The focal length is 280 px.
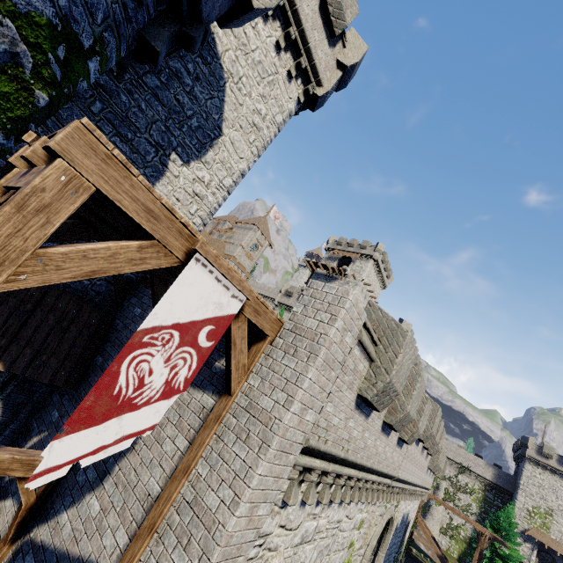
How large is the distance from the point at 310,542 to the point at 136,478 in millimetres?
5613

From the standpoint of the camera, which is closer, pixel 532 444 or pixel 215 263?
pixel 215 263

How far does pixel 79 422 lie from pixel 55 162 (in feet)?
8.19

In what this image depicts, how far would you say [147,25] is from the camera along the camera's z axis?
5.54 metres

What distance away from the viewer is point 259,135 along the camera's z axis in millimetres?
10734

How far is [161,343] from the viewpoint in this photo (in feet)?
10.9

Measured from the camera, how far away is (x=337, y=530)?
30.0 ft

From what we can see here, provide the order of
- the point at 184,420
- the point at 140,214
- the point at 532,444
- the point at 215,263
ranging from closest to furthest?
the point at 140,214 → the point at 215,263 → the point at 184,420 → the point at 532,444

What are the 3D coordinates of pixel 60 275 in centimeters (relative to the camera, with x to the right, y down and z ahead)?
(-208, -5, 264)

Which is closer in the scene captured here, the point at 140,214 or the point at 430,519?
the point at 140,214

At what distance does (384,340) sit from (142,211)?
566 cm

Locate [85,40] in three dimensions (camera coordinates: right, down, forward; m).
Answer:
(-3.25, -3.99, 4.67)

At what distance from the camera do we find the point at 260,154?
1118cm

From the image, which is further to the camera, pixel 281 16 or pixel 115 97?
pixel 281 16

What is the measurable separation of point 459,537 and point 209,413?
2634 inches

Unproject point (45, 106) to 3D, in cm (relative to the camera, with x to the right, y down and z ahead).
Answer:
(-398, -295, 474)

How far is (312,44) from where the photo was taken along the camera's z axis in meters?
11.2

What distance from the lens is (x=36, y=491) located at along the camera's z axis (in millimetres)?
5703

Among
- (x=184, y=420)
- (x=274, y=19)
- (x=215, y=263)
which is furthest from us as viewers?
(x=274, y=19)

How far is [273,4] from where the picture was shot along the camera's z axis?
22.5ft

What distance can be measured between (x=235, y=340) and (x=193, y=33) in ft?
21.3

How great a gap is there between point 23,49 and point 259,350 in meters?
5.69

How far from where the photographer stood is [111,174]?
2723 mm
